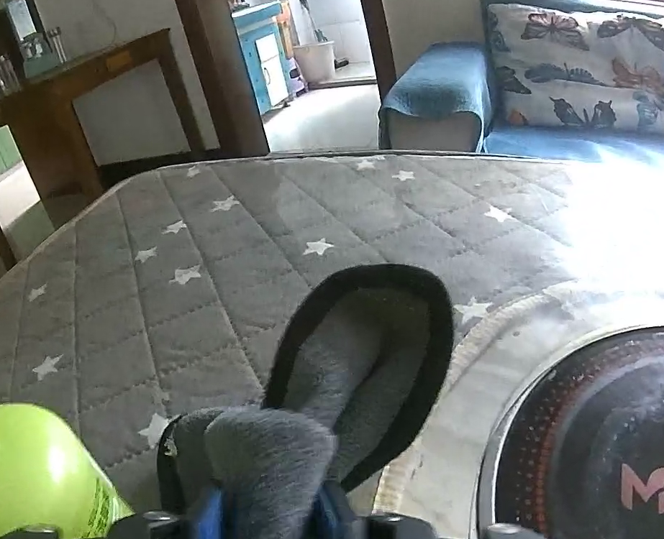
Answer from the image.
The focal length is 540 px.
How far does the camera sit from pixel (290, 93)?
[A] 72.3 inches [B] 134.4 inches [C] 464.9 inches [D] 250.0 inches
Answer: B
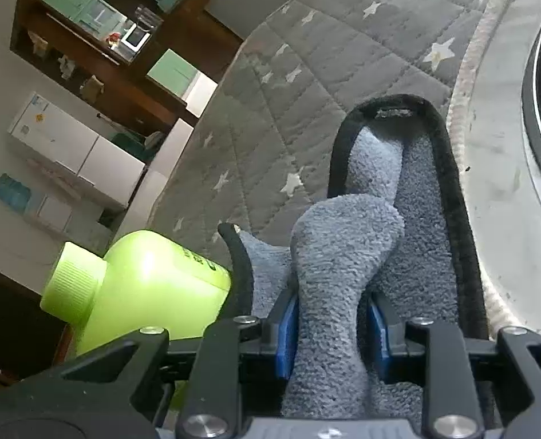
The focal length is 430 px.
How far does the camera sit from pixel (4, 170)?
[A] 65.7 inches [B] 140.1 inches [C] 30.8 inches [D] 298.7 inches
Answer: B
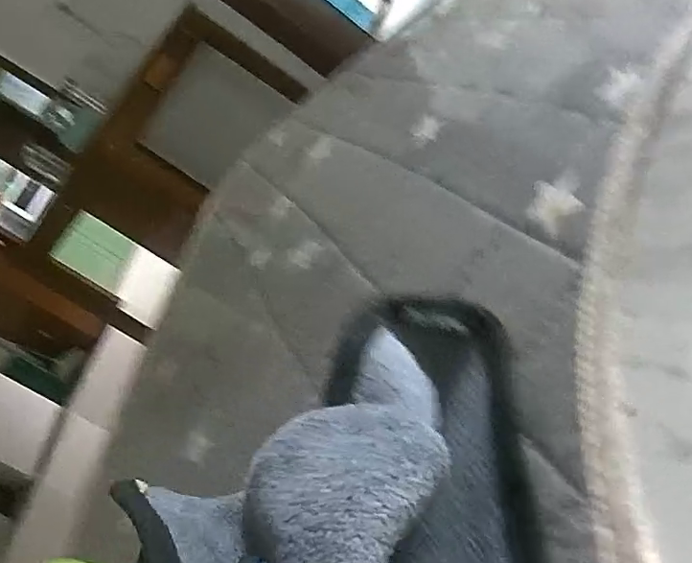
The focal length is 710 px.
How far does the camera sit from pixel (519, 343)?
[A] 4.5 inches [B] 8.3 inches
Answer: B
